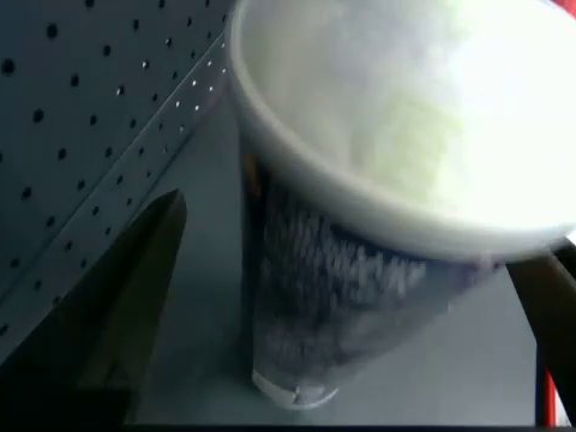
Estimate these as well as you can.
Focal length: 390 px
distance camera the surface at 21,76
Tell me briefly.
Depth: 157 millimetres.
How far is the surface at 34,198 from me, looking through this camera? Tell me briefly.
The depth is 188 millimetres.
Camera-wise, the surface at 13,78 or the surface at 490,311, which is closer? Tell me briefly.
Should be the surface at 13,78.
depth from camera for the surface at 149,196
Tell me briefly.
It's 296 millimetres away.
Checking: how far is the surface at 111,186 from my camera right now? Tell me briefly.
Approximately 243 millimetres.
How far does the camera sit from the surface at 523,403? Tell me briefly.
Close to 227 millimetres.
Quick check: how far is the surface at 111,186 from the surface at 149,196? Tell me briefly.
Roughly 54 millimetres.
